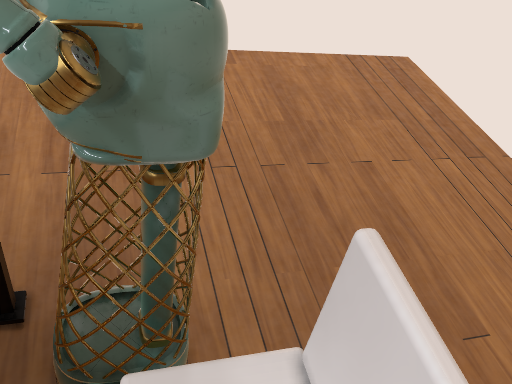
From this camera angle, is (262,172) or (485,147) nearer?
(262,172)

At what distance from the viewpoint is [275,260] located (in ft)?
6.565

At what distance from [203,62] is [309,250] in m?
1.411

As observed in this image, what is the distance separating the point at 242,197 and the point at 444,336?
1038mm

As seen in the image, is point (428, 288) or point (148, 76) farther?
point (428, 288)

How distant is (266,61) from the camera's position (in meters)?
3.381

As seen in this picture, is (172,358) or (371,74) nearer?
(172,358)

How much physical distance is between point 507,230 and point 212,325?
1.598 metres

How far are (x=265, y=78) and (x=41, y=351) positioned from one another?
2208 mm

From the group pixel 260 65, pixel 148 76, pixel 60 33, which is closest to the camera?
pixel 60 33

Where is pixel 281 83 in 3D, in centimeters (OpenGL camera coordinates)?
(16.9, 71.8, -317.3)

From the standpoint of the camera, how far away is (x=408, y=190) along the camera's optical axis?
8.263 ft

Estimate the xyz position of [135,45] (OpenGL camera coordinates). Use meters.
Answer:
(-0.179, 0.217, -0.711)

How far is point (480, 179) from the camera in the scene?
106.60 inches

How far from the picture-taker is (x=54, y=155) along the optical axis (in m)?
2.266

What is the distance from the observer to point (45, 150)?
2.282 m

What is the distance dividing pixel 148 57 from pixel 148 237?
499mm

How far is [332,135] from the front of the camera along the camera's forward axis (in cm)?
279.8

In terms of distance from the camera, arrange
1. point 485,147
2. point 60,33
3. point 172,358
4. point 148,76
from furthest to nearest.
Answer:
point 485,147, point 172,358, point 148,76, point 60,33

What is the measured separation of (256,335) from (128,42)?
1262 millimetres

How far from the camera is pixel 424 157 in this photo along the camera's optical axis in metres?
2.783

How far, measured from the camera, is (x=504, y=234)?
2.376 m

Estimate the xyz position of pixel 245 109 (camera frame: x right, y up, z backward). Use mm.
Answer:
(-62, 491, -2855)
